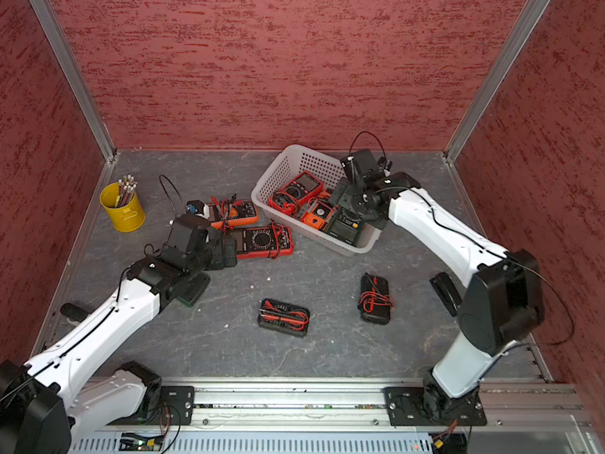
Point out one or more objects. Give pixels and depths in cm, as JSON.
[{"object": "yellow metal pen cup", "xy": [129, 217], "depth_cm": 97.2}, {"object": "pens in cup", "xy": [127, 184], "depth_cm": 91.2}]
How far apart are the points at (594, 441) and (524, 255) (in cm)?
58.7
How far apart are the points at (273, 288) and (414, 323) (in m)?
0.357
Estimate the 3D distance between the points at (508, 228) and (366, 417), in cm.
64.1
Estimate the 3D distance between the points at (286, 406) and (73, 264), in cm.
68.4
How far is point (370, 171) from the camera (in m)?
0.695
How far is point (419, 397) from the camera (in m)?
0.754
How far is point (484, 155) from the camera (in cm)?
110.9
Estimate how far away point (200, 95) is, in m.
1.096
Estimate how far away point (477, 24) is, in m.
0.926
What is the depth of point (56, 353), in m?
0.442
